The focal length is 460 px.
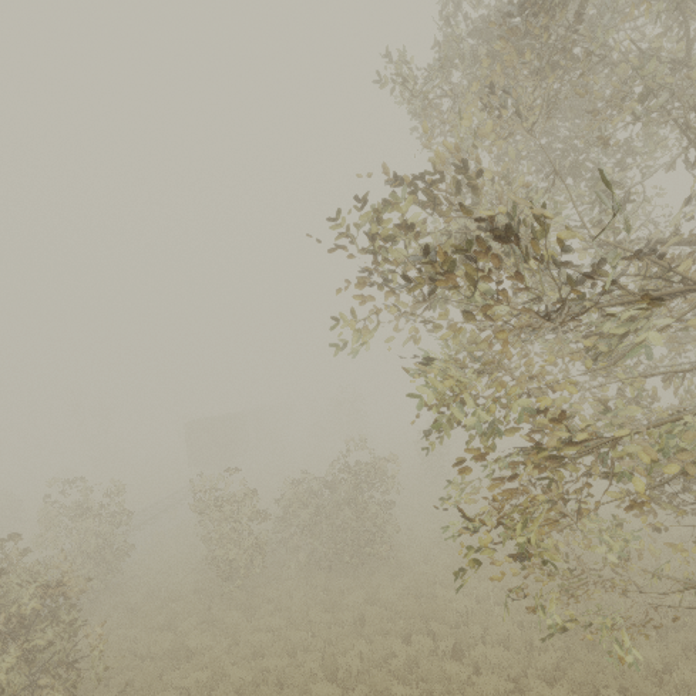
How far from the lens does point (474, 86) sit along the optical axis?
5531mm

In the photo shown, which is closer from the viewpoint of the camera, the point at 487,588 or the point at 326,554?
the point at 487,588

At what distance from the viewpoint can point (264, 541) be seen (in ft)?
47.2

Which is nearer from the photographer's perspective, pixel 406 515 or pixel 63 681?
pixel 63 681

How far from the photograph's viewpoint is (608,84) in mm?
8167

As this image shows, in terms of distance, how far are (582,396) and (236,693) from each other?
389 inches

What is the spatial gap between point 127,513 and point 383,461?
9.05 metres

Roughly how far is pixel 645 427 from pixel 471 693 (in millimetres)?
7231

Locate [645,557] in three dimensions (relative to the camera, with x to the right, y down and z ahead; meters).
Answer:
(9.35, 6.70, 14.45)

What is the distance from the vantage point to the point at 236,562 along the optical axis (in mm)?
14243

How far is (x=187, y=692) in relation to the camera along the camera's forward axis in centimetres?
953

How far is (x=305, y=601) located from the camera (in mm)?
13196

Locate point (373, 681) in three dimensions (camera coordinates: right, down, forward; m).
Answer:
(0.52, 7.03, 9.07)

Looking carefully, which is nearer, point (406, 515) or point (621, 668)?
point (621, 668)

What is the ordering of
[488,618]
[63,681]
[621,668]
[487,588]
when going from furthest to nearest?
[487,588]
[488,618]
[621,668]
[63,681]

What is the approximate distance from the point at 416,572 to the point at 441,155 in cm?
1412

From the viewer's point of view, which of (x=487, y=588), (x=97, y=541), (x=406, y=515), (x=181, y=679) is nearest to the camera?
(x=181, y=679)

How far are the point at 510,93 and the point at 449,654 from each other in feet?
36.9

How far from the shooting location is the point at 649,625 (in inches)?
422

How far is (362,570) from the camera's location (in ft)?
50.9

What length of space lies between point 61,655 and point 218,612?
5.40m
